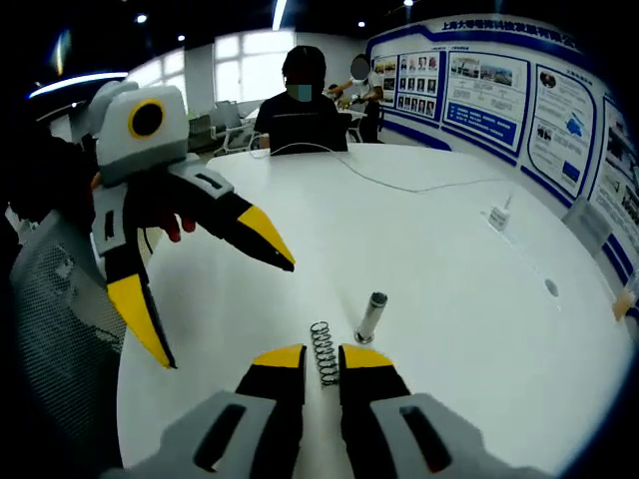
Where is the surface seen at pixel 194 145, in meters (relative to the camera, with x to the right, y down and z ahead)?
(-2.642, -2.065, 3.341)

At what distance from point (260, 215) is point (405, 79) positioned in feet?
12.436

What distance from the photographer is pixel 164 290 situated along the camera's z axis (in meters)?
0.187

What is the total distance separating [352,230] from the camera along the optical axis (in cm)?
27.9

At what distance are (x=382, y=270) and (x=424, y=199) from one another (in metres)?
0.221

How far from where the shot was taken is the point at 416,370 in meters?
0.137

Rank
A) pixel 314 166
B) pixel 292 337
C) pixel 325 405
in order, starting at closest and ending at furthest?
pixel 325 405, pixel 292 337, pixel 314 166

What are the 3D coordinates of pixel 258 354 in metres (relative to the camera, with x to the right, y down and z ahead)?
(-0.053, 0.088, 0.149)

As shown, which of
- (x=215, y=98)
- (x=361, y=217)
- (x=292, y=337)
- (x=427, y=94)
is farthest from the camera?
(x=215, y=98)

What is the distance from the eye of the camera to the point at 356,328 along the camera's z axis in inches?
6.71

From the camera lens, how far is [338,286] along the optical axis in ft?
0.675

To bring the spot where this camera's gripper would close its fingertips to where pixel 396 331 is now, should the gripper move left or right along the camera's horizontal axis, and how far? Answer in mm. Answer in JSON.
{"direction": "right", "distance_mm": 61}

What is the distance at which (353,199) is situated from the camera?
1.129ft

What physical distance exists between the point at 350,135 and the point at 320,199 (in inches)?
83.27

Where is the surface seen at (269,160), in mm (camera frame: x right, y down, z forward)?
(-144, -228, 513)

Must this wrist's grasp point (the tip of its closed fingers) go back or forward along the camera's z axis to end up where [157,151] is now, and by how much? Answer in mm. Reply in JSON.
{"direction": "back", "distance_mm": 23}

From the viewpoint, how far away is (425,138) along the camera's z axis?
8.374 ft

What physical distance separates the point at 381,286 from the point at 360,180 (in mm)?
271

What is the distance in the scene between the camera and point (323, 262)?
9.11 inches

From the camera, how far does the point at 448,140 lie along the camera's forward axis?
2.119m

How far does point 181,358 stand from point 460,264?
0.326m

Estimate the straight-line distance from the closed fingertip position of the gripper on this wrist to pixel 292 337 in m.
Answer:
0.050

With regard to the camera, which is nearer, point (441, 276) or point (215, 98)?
point (441, 276)

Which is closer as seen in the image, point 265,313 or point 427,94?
point 265,313

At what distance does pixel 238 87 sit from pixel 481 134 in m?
4.238

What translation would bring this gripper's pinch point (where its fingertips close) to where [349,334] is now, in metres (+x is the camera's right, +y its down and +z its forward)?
(0.018, 0.013, 0.040)
